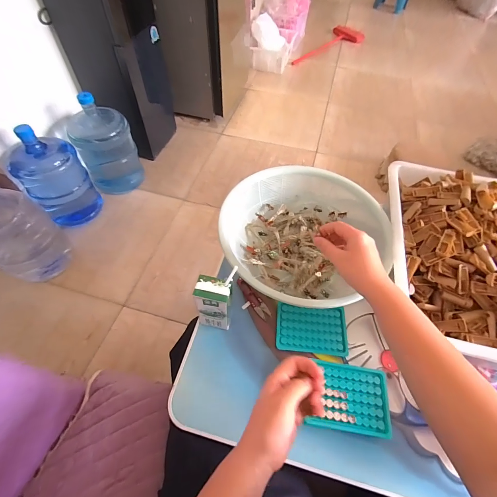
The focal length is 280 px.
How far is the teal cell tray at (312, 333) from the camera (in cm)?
52.5
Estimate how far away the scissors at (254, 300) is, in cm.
55.9
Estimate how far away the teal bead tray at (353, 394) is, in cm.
44.4
